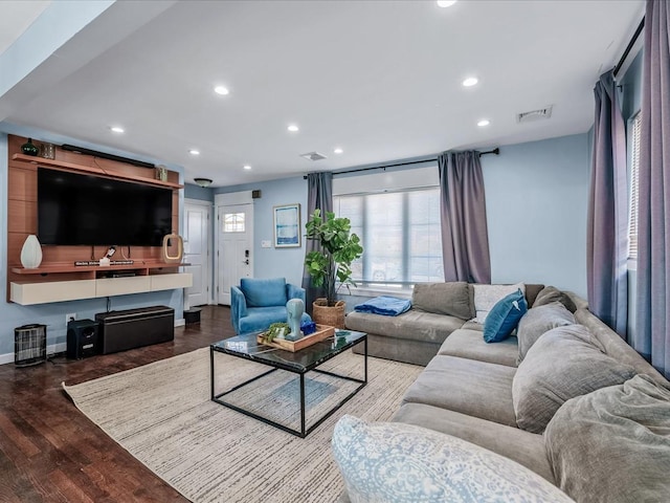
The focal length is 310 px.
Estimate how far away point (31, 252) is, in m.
3.264
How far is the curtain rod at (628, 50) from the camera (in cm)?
193.3
